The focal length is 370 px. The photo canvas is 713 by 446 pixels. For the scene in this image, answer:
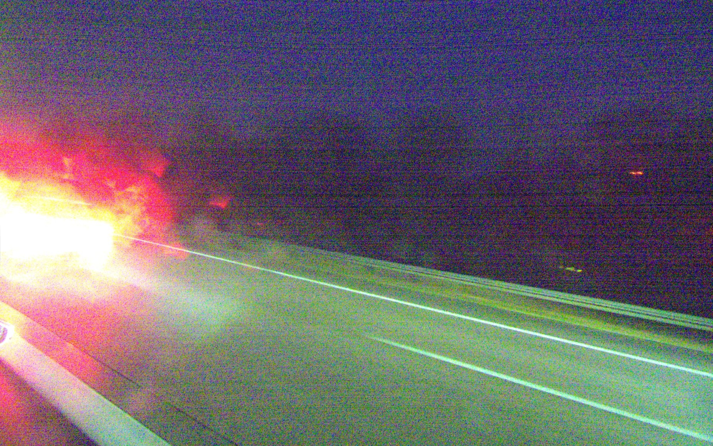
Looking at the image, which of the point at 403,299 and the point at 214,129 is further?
the point at 214,129

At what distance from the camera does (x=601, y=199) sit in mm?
16132

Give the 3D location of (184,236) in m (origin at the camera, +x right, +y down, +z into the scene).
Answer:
(-10.19, 0.21, 21.44)

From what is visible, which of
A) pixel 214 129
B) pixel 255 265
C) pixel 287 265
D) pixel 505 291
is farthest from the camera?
pixel 214 129

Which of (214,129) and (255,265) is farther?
(214,129)

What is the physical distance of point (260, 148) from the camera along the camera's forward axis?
26289mm

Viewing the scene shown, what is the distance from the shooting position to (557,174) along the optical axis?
16794 mm

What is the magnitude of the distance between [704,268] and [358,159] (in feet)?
64.6

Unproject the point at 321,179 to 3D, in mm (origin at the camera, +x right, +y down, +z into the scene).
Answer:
(-2784, -3871, 27499)

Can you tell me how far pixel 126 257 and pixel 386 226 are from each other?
1535 centimetres

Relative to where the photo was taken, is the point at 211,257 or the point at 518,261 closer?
the point at 211,257

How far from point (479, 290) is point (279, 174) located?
15.9 metres

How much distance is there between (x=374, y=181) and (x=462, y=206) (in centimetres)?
829

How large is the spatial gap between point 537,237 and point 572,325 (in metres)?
8.60

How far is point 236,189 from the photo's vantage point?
1085 inches

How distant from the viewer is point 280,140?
2655cm

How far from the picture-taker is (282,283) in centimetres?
1009

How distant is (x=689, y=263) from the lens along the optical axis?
48.0 ft

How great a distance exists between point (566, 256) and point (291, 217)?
53.9ft

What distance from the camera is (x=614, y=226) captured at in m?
16.5

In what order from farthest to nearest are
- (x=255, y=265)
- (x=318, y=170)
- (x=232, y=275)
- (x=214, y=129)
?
(x=214, y=129)
(x=318, y=170)
(x=255, y=265)
(x=232, y=275)

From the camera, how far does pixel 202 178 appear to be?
3152 cm

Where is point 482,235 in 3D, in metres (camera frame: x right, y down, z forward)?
(6.39, 0.13, 18.84)
